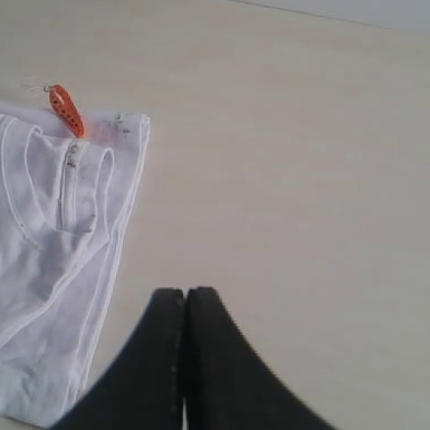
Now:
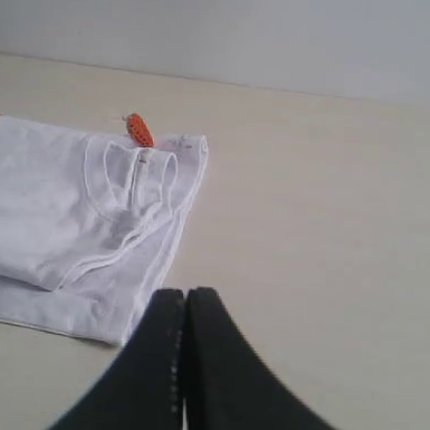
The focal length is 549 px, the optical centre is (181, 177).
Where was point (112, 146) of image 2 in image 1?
[33, 139]
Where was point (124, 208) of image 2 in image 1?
[53, 227]
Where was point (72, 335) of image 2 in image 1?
[3, 415]
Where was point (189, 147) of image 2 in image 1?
[127, 132]
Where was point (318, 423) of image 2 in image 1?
on the gripper
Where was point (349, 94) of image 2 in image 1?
[313, 15]
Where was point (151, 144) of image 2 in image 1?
[81, 129]
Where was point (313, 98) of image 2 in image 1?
[272, 21]
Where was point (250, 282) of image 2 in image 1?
hidden
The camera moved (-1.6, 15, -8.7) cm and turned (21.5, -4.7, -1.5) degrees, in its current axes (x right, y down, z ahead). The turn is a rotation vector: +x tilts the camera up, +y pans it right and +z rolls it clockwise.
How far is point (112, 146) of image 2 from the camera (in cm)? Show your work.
Match in image 1: (33, 139)
Lens distortion: small
Corrected for the turn = (33, 139) rotated by (-21.5, 4.7, 1.5) degrees = (74, 346)
Disparity in y = 346 - 146 = 200 px
Pixels from centre = 346 - 177 = 169 px
Depth = (focal length * move down - pixels from centre * move ahead) / disparity = (549 * 15 - 169 * (-8.7)) / 200 = (8235 - (-1470.3)) / 200 = 9705.3 / 200 = 48.5 cm
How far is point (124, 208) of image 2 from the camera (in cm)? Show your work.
Match in image 1: (53, 227)
Lens distortion: small
Corrected for the turn = (53, 227) rotated by (-21.5, 4.7, 1.5) degrees = (84, 447)
Disparity in y = 447 - 208 = 239 px
Pixels from centre = 447 - 177 = 270 px
Depth = (focal length * move down - pixels from centre * move ahead) / disparity = (549 * 15 - 270 * (-8.7)) / 239 = (8235 - (-2349)) / 239 = 10584 / 239 = 44.3 cm
